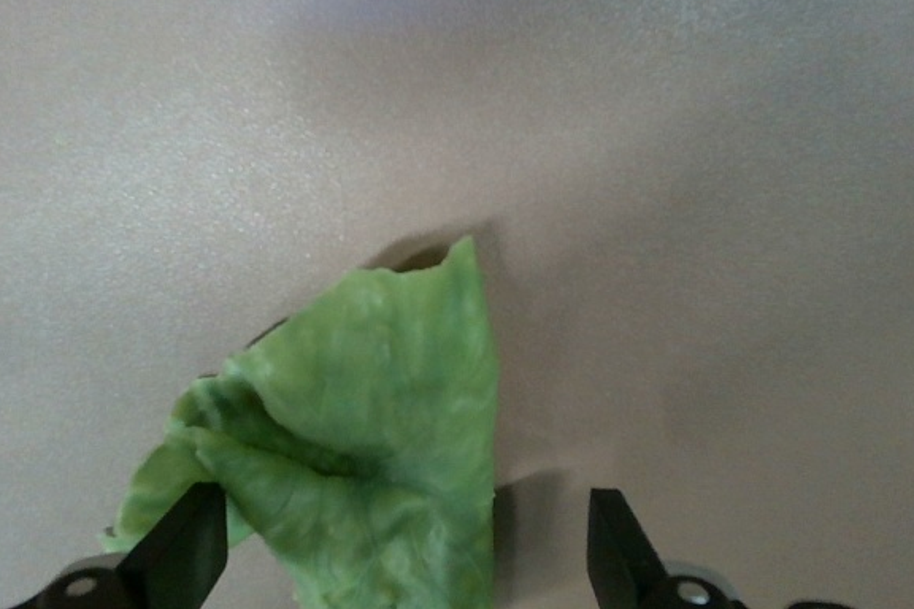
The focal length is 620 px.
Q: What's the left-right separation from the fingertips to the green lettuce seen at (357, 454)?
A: 1.1 centimetres to the left
